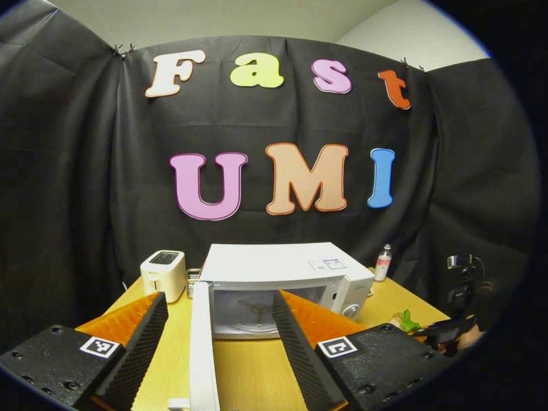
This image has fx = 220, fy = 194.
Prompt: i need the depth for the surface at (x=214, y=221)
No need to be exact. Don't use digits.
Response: thirty-one inches

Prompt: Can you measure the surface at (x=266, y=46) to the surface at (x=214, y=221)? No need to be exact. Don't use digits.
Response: thirty-seven inches

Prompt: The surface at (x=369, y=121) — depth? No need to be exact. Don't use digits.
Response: thirty-three inches

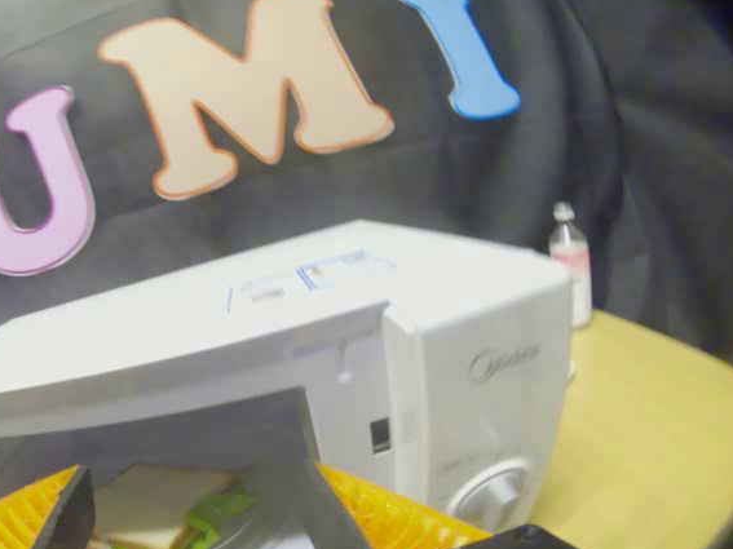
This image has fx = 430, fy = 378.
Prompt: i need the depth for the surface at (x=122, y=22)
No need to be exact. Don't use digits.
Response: seventeen inches

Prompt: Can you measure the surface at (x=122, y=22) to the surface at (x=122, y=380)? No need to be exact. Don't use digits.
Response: twenty-five inches

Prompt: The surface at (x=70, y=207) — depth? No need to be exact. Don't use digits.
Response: nineteen inches

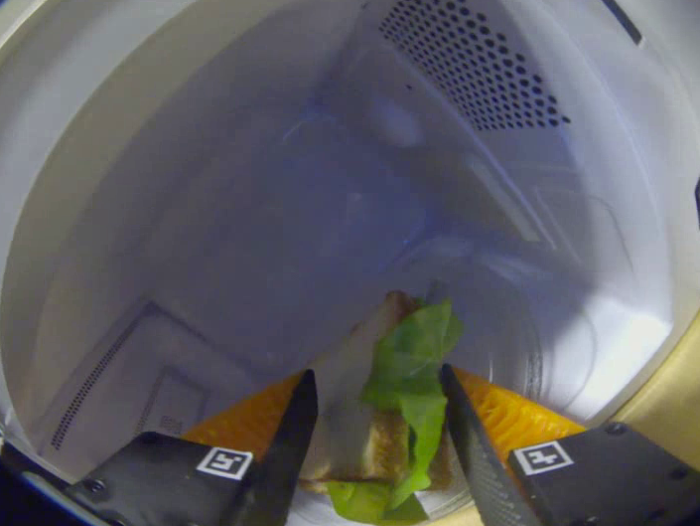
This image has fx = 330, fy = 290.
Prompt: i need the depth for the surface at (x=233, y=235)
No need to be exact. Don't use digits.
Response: ten inches

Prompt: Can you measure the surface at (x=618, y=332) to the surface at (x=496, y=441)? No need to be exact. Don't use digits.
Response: three inches

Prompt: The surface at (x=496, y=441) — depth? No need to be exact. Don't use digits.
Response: three inches

